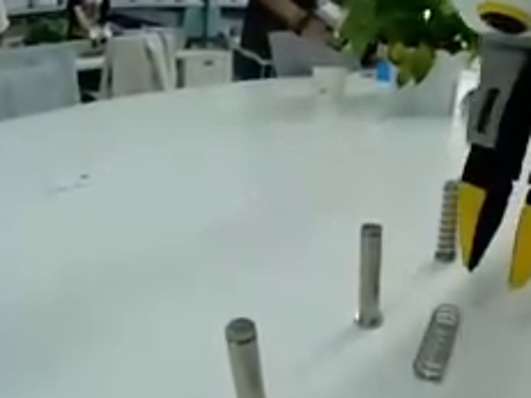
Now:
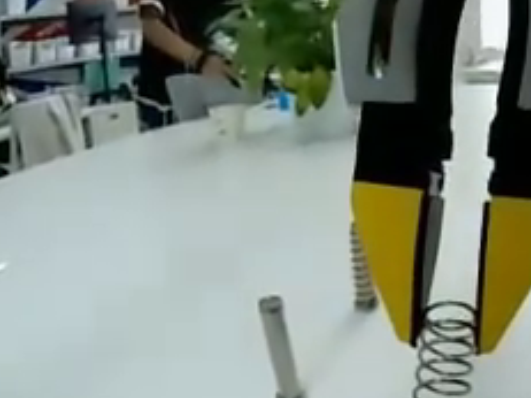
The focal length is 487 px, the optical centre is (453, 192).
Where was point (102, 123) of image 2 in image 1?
[196, 66]
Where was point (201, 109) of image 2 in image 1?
[302, 67]
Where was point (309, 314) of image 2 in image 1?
[393, 256]
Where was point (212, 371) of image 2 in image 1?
[298, 288]
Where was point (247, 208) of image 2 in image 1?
[341, 161]
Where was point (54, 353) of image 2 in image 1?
[143, 253]
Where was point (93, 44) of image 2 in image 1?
out of view
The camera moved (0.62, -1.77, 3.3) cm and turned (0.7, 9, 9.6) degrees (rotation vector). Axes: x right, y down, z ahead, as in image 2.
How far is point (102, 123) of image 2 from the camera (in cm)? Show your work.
Same point in image 1: (196, 66)
Lens distortion: too large to triangulate
Estimated depth ~ 257.6 cm
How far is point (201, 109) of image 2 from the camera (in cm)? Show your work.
Same point in image 1: (302, 67)
Lens distortion: too large to triangulate
Estimated depth ~ 130.7 cm
